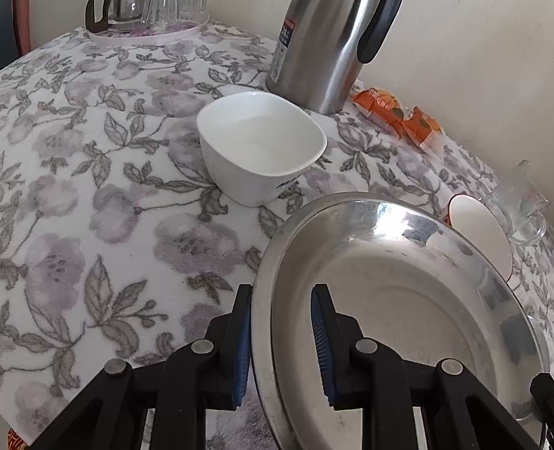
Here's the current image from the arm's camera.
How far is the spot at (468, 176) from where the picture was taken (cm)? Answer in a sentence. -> The depth of the spot at (468, 176) is 42.1 cm.
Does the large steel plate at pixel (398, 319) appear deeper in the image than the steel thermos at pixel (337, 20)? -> no
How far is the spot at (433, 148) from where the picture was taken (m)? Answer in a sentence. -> In this image, the depth of the spot at (433, 148) is roughly 0.385 m.
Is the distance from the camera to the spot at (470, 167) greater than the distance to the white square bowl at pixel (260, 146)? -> yes
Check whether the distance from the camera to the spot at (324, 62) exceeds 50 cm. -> no
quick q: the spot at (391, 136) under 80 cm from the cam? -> yes
